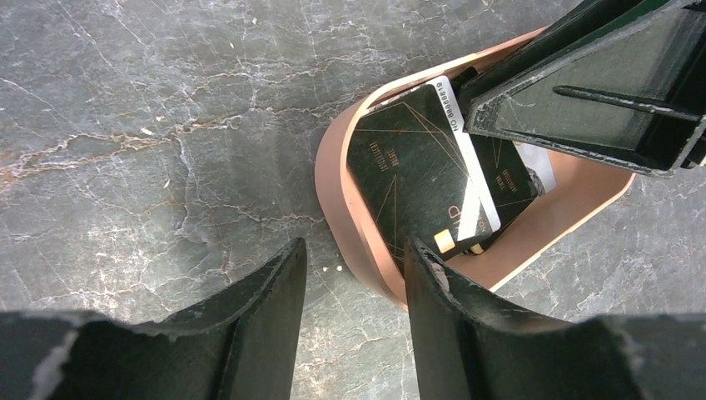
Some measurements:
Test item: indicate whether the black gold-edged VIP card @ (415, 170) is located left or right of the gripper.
Right
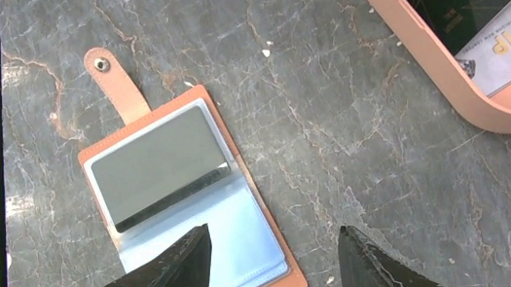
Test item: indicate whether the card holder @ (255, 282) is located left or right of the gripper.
Left
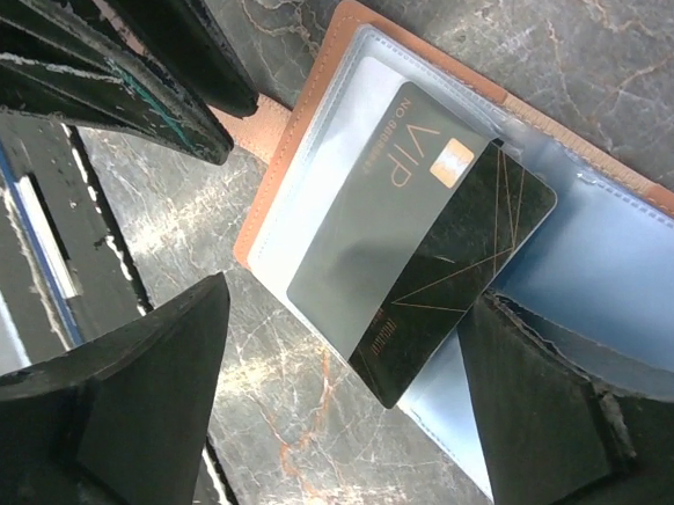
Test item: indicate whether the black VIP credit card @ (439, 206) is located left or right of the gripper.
Right
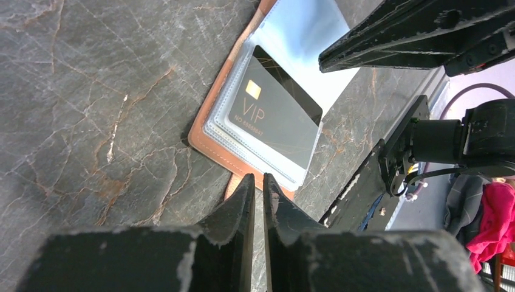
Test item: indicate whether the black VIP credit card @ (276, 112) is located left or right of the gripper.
Right
